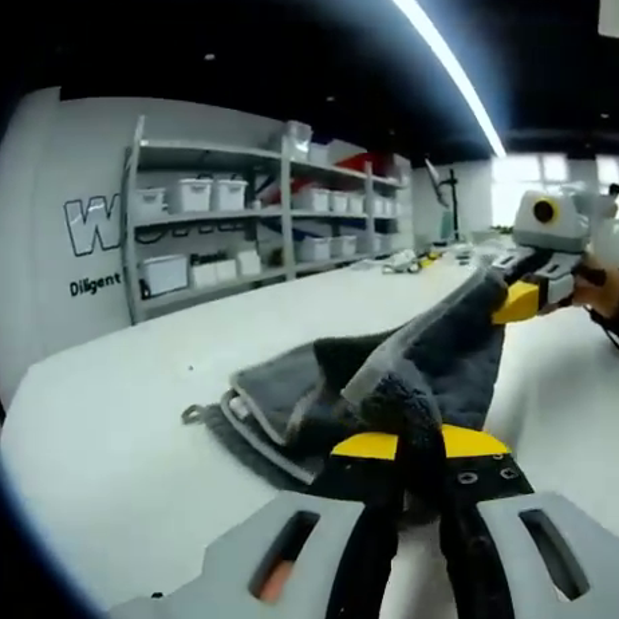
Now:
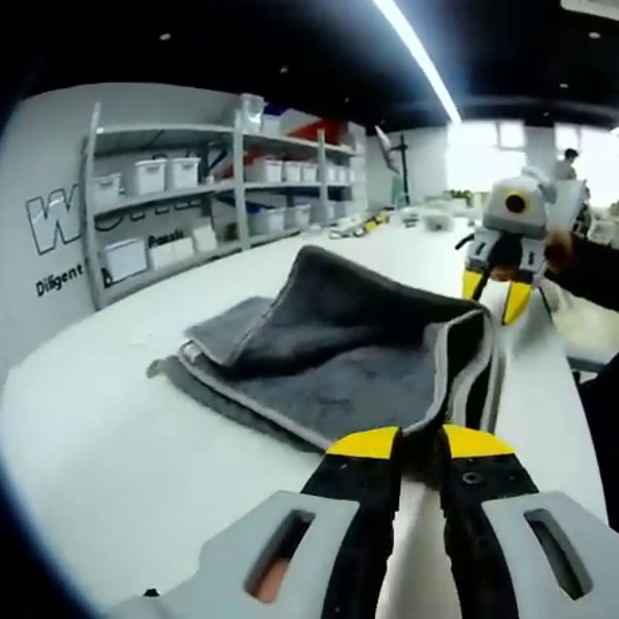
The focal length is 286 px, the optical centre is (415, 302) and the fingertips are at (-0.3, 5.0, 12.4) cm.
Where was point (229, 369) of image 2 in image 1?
[284, 437]
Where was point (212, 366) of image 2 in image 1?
[264, 431]
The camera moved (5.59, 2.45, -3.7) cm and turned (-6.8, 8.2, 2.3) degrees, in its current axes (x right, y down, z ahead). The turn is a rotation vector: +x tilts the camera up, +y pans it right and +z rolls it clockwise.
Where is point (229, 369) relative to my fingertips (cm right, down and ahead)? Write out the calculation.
Same point in image 1: (284, 437)
Lens distortion: too large to triangulate
Depth by eye ≈ 20.8 cm
Right of the camera ≈ -16.3 cm
Down from the camera ≈ 5.8 cm
Offset = (right, down, depth) − fingertips = (-16.3, 5.8, 20.8) − (-0.3, 5.0, 12.4) = (-16.0, 0.8, 8.4) cm
Would the fingertips close on that exact spot? no
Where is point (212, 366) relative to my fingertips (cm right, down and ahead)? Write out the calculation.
Same point in image 1: (264, 431)
Lens distortion: too large to triangulate
Depth by eye ≈ 21.9 cm
Right of the camera ≈ -19.5 cm
Down from the camera ≈ 6.1 cm
Offset = (right, down, depth) − fingertips = (-19.5, 6.1, 21.9) − (-0.3, 5.0, 12.4) = (-19.2, 1.1, 9.5) cm
Would the fingertips close on that exact spot? no
